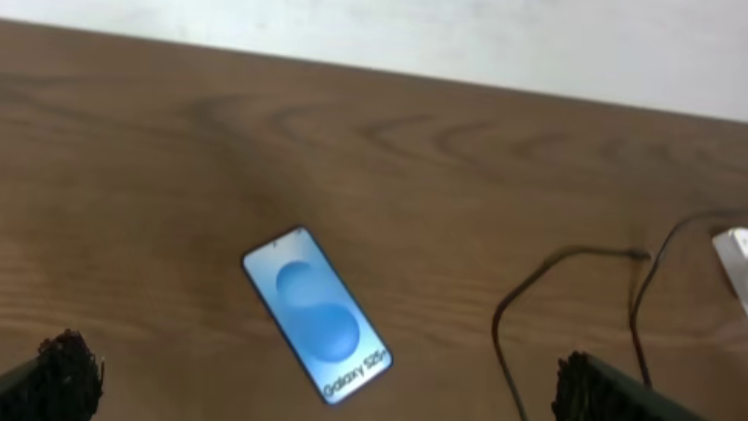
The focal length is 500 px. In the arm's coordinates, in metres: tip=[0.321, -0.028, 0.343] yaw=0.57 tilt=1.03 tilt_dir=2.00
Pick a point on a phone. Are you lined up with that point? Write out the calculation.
Phone: pixel (338, 346)
Going straight down, the gripper lands: below the picture
Gap right in the picture ≈ 0.091 m
Gap up in the picture ≈ 0.105 m
Picture right, in the arm's axes = (cos(yaw), sin(yaw)) = (cos(0.57), sin(0.57)) = (0.842, 0.540)
Picture up, in the arm's axes = (-sin(yaw), cos(yaw)) = (-0.540, 0.842)
Move = gap right · picture right + gap up · picture up = 0.091 · (0.842, 0.540) + 0.105 · (-0.540, 0.842) = (0.020, 0.138) m
New position = tip + move = (0.321, -0.028) + (0.020, 0.138) = (0.341, 0.110) m
Length of the move = √(0.020² + 0.138²) = 0.139 m
Lined up (within 0.02 m)? 0.139 ≥ 0.02, so no
